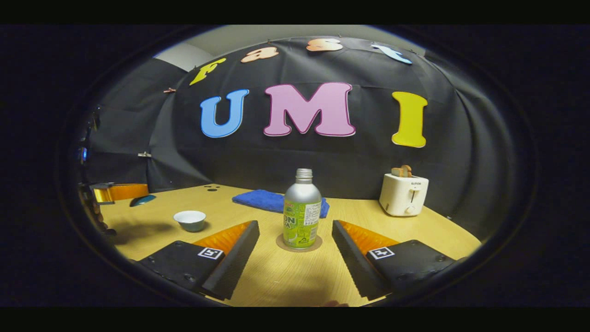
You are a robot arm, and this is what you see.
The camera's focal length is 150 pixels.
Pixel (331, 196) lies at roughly 63.1 centimeters from the camera.
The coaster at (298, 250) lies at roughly 25.1 centimeters from the camera.
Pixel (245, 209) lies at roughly 46.0 centimeters from the camera.
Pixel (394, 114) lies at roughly 44.0 centimeters from the camera.
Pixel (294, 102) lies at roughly 54.4 centimeters from the camera.
